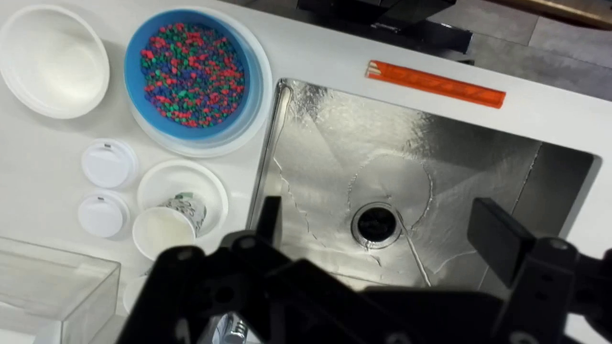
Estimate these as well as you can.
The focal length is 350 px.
Q: Quick check: the drain near 375,226 wider than 70 mm?
A: yes
Q: The orange strip is how far from the camera?
A: roughly 557 mm
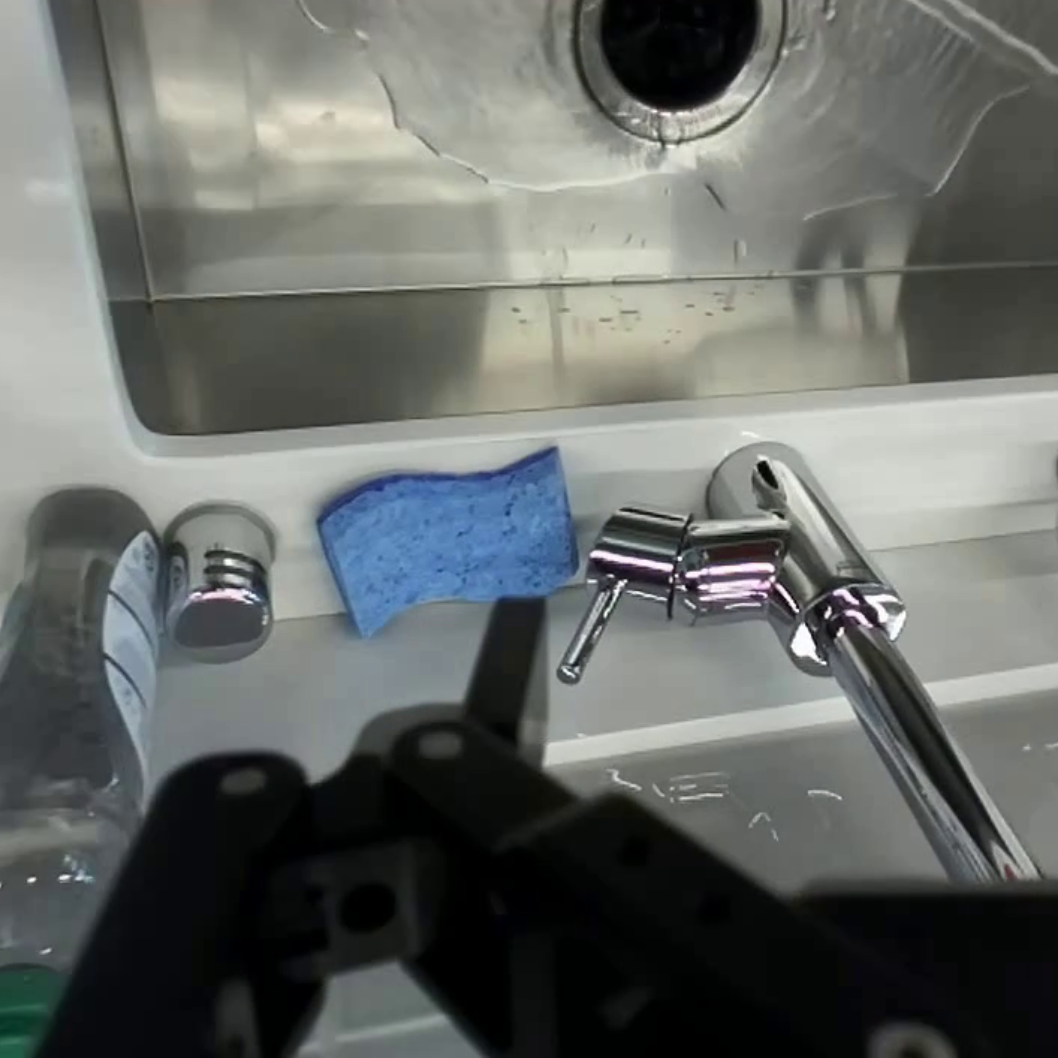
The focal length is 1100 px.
Q: The blue sponge is how far from the camera?
A: roughly 484 mm
